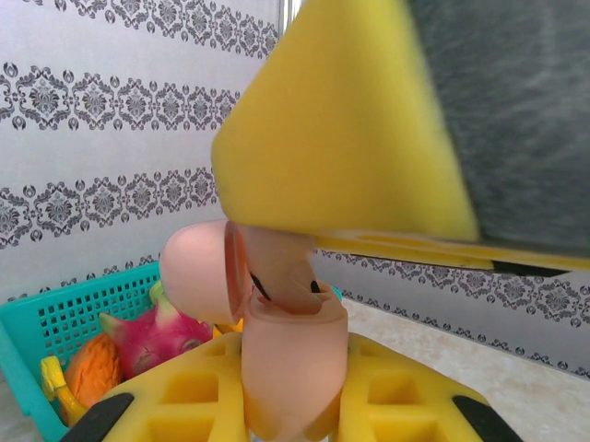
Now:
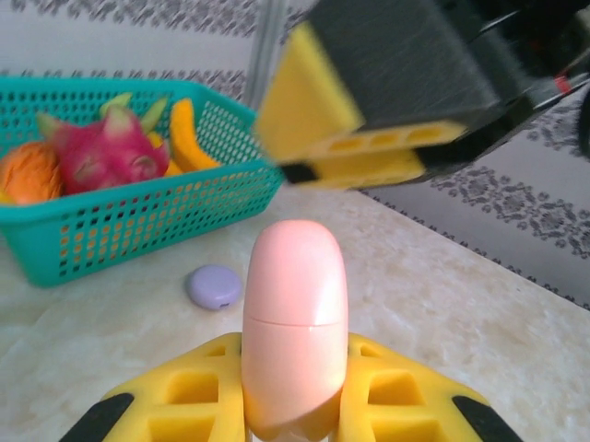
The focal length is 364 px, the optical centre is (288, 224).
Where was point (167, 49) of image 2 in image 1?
[200, 222]
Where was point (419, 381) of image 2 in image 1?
on the gripper
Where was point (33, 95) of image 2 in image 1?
[95, 294]
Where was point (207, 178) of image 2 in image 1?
hidden
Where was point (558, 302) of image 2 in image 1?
out of view
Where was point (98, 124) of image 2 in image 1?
[149, 314]
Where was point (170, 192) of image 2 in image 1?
hidden
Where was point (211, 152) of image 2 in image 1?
hidden
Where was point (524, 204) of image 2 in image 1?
[568, 301]
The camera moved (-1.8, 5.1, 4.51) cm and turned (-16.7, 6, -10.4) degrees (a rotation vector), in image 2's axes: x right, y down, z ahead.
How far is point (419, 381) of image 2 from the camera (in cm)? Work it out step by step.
In image 1: it moves with the camera, so can't triangulate
Depth by eye: about 7.1 cm
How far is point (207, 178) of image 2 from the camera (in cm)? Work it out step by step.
In image 1: hidden, so can't triangulate
Depth by eye: about 33.4 cm
